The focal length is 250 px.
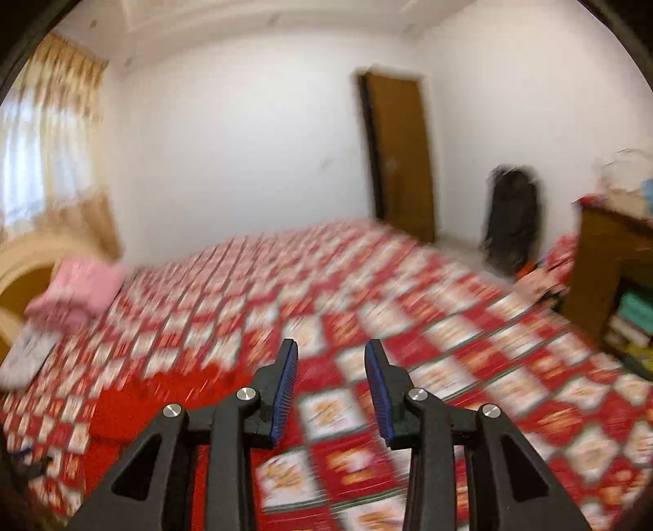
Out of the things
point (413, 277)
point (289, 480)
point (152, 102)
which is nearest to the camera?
point (289, 480)

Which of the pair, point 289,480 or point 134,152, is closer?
point 289,480

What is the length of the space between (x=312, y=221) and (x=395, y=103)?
60.63 inches

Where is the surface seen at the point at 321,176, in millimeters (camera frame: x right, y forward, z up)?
(-71, 2312, 1027)

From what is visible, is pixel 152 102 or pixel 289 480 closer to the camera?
pixel 289 480

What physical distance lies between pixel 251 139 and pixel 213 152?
37.1cm

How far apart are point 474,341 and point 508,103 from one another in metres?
2.286

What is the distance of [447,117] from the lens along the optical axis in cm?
213.0

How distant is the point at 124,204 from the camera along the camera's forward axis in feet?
5.390

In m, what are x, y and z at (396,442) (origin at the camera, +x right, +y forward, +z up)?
(0.021, 0.064, -0.050)

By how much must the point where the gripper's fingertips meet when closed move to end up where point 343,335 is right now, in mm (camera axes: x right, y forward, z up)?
(32, 401, -80)

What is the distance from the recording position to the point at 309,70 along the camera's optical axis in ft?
6.178

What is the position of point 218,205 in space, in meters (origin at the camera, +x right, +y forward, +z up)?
(-1.001, 2.063, 0.692)

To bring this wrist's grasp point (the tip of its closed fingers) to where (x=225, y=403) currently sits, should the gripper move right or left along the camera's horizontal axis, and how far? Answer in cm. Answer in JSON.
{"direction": "left", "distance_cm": 3.5}

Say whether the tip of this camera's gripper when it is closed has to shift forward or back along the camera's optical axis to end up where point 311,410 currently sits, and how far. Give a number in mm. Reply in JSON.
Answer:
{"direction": "forward", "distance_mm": 227}

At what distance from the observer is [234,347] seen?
1.751ft

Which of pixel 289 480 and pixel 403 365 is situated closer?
pixel 289 480

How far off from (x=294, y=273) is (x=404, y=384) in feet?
2.672

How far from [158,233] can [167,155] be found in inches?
28.95

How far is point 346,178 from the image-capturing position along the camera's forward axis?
7.844 feet

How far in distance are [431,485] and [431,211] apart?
285.0cm

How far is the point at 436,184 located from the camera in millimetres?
2551

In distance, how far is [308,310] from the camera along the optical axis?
0.641 metres

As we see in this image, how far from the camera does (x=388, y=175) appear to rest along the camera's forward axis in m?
2.268

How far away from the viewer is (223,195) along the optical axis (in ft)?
6.732

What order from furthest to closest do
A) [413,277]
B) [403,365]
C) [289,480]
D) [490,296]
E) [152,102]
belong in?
[152,102], [413,277], [490,296], [403,365], [289,480]

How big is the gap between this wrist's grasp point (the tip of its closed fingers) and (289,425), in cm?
27.9
